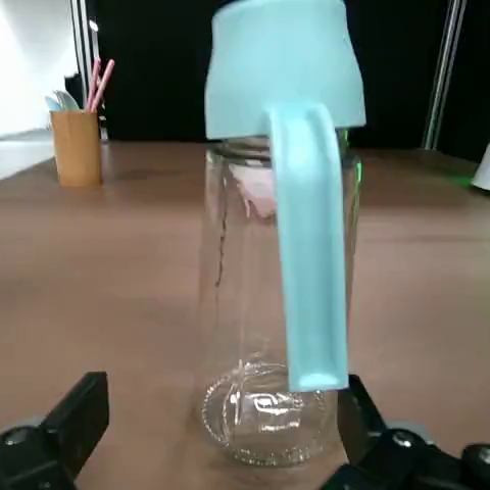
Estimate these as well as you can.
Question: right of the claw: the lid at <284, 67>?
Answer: yep

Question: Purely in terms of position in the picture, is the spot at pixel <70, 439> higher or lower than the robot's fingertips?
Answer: lower

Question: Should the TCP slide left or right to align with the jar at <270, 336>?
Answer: right

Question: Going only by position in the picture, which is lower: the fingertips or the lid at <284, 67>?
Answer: the fingertips

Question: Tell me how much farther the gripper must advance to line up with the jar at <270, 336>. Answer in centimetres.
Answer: 2.6

